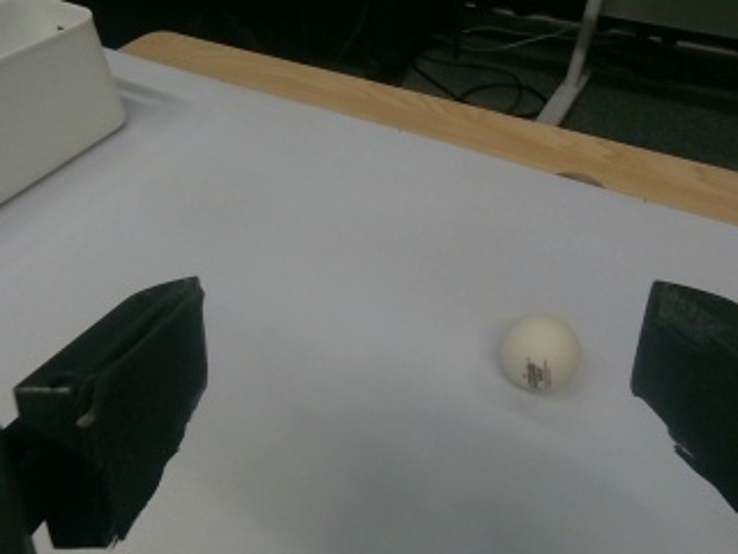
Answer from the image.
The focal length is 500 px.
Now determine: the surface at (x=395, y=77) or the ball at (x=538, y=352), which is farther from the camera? The surface at (x=395, y=77)
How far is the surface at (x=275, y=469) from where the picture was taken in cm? Approx. 24.7 cm
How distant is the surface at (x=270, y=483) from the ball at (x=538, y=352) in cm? Approx. 14.5 cm
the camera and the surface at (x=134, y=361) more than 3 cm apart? Yes
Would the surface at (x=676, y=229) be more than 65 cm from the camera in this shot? No
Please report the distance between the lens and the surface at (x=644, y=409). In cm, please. Approx. 26.3 cm
